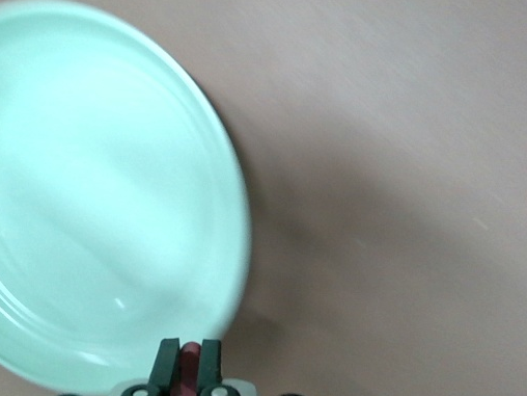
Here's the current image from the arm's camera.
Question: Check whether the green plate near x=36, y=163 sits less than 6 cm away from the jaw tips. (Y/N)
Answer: N

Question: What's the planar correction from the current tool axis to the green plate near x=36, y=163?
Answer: left by 8.6 cm, up by 8.3 cm

